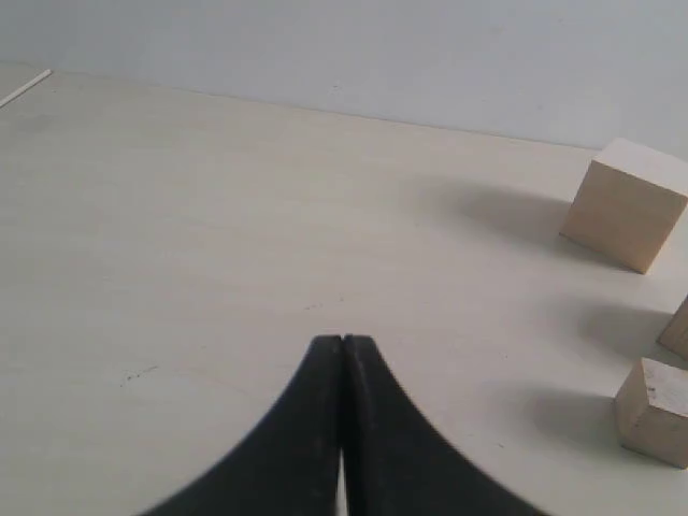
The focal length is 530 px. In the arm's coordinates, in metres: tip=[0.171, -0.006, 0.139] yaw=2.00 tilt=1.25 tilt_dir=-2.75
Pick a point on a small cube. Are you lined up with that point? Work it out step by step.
Small cube: pixel (629, 203)
Spot straight below the gripper: below the image
Gap right in the image ≈ 0.254 m
Gap up in the image ≈ 0.288 m
Image right, in the arm's axes = (cos(yaw), sin(yaw)) = (cos(2.00), sin(2.00)) = (-0.416, 0.909)
Image up, in the arm's axes = (-sin(yaw), cos(yaw)) = (-0.909, -0.416)
Move = gap right · image right + gap up · image up = 0.254 · (-0.416, 0.909) + 0.288 · (-0.909, -0.416) = (-0.367, 0.111) m
Goal = tip + move = (0.171, -0.006) + (-0.367, 0.111) = (-0.196, 0.105) m
Length of the move = √((-0.367)² + 0.111²) = 0.383 m
Lined up (within 0.02 m)? 0.383 ≥ 0.02, so no
